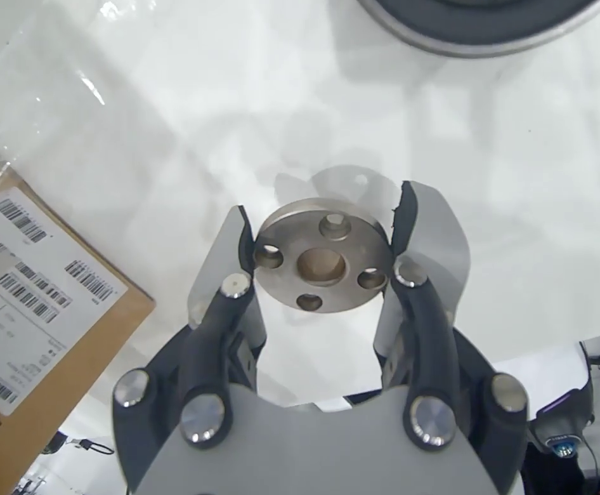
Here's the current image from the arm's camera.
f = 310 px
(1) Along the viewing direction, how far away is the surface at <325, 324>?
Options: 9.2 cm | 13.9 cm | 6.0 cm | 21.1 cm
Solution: 21.1 cm
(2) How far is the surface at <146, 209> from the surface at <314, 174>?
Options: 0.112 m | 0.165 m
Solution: 0.112 m
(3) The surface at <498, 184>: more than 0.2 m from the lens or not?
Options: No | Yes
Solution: No
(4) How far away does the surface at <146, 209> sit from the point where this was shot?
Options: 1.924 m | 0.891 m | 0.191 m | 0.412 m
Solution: 0.191 m
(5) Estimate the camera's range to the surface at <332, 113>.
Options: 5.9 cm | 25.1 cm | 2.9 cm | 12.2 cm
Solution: 12.2 cm
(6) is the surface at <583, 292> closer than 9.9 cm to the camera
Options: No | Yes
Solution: No
